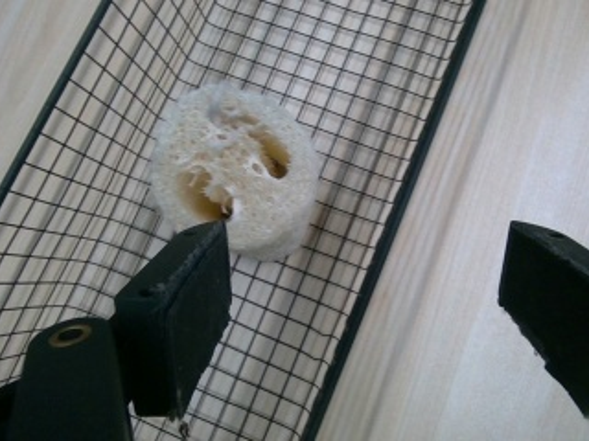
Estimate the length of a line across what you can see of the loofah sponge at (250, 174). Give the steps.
Real span ≈ 6.0 cm
Endpoints: (157, 145), (313, 194)
Span in pixels = √((313 − 157)² + (194 − 145)²) = 164 px
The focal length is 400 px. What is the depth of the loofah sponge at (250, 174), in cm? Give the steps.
Distance = focal length × real span / span in pixels = 400 × 6.0 / 164 = 14.6 cm
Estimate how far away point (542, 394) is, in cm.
20.5
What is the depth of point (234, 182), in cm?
14.8
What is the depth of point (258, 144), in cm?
15.0
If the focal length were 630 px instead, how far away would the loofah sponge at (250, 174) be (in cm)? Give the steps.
Distance = focal length × real span / span in pixels = 630 × 6.0 / 164 = 23.0 cm
